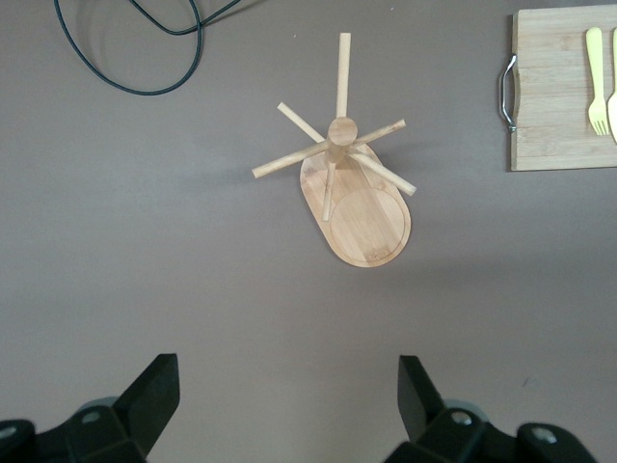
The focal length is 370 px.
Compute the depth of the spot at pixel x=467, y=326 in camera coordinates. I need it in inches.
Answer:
25 in
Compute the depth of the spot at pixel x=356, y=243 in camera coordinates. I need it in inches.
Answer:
24 in
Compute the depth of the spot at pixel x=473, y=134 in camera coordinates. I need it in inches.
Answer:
23 in
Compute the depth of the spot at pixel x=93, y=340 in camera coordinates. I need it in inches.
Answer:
25 in
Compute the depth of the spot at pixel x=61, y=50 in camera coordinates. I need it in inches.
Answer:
23 in
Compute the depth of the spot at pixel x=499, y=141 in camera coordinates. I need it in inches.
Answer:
23 in
